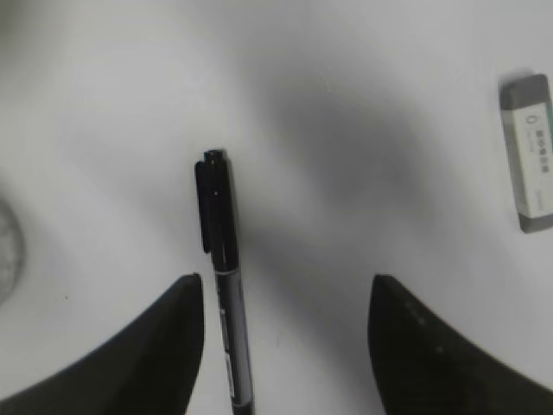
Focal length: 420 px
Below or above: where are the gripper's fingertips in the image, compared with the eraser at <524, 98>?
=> below
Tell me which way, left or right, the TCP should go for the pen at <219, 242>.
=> left
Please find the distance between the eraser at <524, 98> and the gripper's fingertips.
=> 4.9 inches
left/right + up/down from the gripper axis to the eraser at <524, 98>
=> right 3.7 inches, then up 1.8 inches
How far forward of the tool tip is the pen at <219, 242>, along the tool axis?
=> 2.2 inches
